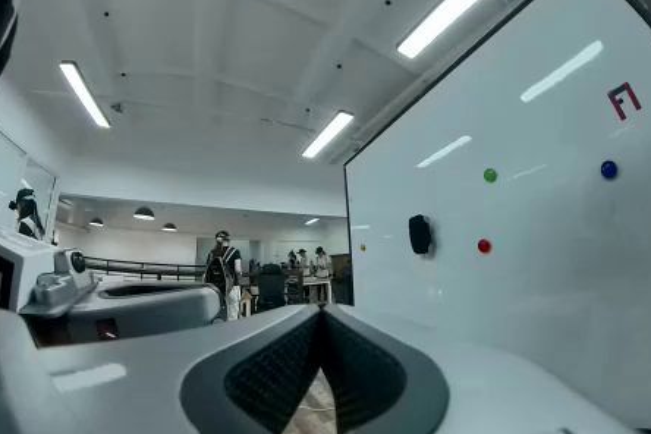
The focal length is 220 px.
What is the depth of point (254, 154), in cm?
449.7
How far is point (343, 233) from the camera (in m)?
5.425
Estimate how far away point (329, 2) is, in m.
1.971
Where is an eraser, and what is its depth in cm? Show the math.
Location: (421, 235)
Edge pixels: (419, 214), (423, 255)
Size in the image = sqrt((423 - 419)^2 + (255 - 214)^2) = 41 px
Physical size: about 11.9 cm
Distance from the camera = focal length * physical size / size in the image = 220 * 11.9 / 41 = 63.9 cm
